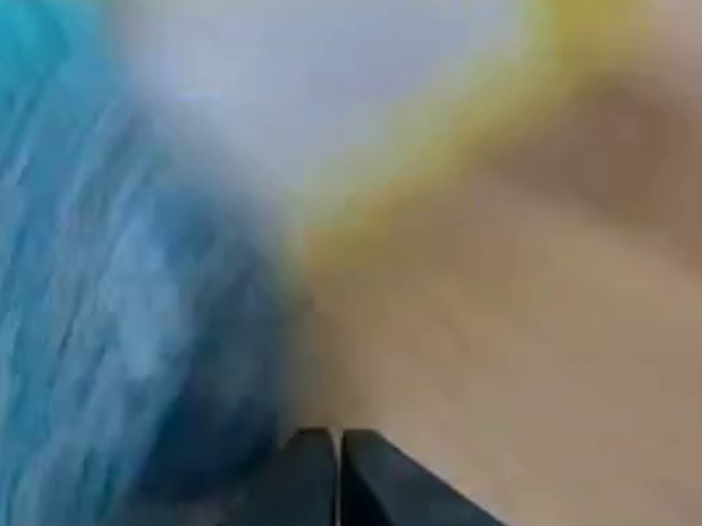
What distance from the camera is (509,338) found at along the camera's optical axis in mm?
128

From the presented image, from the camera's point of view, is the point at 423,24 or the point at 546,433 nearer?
the point at 546,433

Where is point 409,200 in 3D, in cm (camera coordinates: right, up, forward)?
(0.9, 1.0, 14.4)

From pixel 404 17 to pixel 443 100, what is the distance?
0.022 m

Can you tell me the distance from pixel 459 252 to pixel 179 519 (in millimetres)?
60

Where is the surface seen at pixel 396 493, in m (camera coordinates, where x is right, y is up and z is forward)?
(0.004, -0.023, 0.083)

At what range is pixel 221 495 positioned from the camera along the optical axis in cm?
12.4

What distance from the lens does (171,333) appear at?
116 millimetres

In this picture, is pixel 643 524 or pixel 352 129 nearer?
pixel 643 524

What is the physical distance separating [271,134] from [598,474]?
0.083m

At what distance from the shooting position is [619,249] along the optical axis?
0.131 metres

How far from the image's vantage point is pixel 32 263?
0.118 m

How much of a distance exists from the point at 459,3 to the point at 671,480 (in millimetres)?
94

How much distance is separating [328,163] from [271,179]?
0.011 m

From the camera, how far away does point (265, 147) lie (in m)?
0.157

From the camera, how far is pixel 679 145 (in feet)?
0.452

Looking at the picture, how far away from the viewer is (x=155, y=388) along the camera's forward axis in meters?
0.113

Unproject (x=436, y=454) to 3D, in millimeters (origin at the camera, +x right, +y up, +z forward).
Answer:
(12, -27, 121)

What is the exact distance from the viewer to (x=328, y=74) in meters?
0.163

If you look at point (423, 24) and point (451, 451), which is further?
point (423, 24)

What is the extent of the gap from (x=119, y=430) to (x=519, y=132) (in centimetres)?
8.2
